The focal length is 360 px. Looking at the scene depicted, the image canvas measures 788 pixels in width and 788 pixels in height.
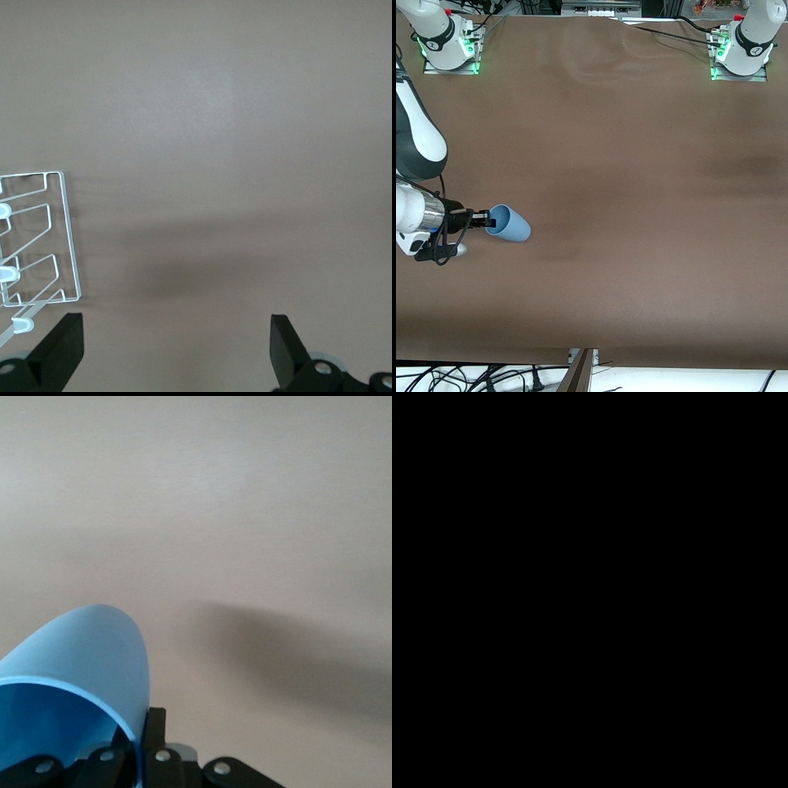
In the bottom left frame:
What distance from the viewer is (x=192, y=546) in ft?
1.049

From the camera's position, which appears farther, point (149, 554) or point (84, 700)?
point (149, 554)

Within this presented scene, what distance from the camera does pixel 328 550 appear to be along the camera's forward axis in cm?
27.8

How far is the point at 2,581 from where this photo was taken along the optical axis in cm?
42.3

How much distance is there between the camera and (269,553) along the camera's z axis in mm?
295

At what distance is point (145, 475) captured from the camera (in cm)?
32.3

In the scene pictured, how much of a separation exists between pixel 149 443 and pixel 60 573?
170 mm

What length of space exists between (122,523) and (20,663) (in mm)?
237

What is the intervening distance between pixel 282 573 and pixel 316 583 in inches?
1.07

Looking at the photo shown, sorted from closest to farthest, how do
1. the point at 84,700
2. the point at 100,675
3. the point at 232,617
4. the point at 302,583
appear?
1. the point at 100,675
2. the point at 84,700
3. the point at 302,583
4. the point at 232,617

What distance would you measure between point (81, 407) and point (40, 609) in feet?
0.723

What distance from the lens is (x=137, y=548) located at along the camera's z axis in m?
0.342

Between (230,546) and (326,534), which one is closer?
(326,534)

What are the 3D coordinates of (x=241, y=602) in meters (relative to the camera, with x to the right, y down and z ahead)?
(0.038, 0.009, 0.312)

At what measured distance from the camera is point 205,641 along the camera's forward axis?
0.333 metres

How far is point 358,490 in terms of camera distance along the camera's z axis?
0.863ft

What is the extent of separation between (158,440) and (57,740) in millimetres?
250

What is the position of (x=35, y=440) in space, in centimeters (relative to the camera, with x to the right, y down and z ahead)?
(-16.7, -15.7, 36.3)

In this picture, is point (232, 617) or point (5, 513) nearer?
point (232, 617)

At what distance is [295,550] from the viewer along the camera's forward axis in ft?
0.942

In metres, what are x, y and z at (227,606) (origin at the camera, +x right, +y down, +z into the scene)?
(0.027, 0.013, 0.317)

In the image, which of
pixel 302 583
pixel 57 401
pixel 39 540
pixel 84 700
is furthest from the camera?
pixel 39 540

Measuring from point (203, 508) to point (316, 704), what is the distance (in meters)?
0.190
